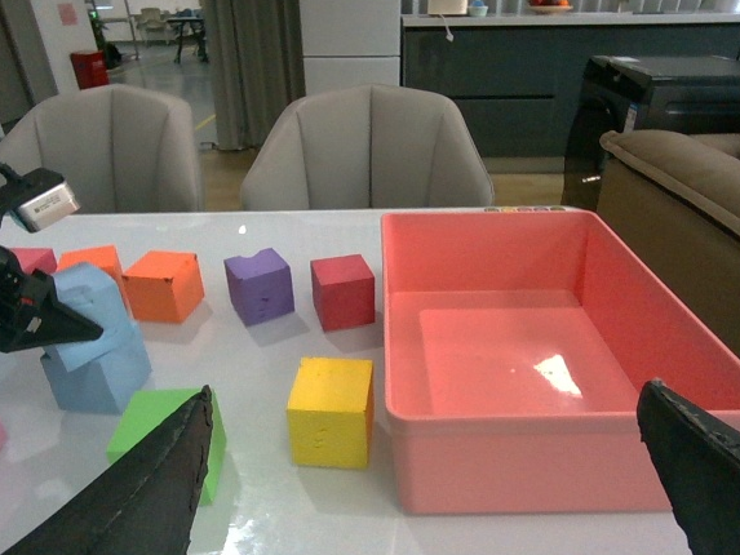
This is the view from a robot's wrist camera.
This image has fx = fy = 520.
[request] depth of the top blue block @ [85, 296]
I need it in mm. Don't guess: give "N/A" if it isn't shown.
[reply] 410 mm
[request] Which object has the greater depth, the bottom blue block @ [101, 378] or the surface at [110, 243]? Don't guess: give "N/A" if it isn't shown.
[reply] the surface at [110, 243]
